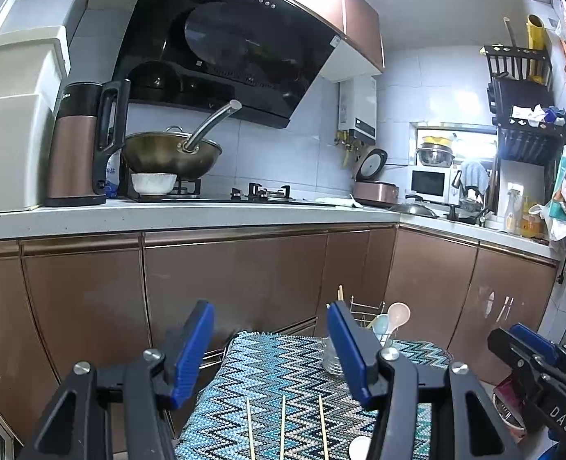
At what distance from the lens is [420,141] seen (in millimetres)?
1633

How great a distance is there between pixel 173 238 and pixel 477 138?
76.50 inches

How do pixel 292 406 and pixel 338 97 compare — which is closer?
pixel 292 406

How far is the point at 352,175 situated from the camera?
181.5cm

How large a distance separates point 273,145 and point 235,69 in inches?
21.21

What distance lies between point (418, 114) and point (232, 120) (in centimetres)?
139.2

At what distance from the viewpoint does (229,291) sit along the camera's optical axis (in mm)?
592

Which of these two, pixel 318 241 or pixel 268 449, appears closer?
pixel 268 449

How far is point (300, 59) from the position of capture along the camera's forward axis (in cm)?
93.9

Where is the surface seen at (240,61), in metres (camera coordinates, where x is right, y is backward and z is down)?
(-0.150, -0.789, -0.639)

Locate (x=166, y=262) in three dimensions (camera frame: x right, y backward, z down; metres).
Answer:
(-0.235, -0.470, 0.064)

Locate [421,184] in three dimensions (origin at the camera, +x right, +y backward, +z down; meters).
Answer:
(0.979, -1.565, -0.326)

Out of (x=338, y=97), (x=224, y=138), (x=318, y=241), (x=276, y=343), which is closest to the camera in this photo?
(x=276, y=343)

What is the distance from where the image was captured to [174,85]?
0.799 metres

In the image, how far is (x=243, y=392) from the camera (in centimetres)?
41.7

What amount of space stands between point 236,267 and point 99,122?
17.99 inches

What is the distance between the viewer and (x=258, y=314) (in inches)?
26.38

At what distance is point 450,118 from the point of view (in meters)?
1.394

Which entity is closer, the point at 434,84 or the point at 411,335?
the point at 411,335

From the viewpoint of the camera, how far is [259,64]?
0.853 m

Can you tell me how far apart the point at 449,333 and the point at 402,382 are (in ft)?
4.236

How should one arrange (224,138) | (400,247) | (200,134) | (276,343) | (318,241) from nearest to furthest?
(200,134)
(276,343)
(318,241)
(224,138)
(400,247)

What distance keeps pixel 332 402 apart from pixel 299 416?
7.8cm
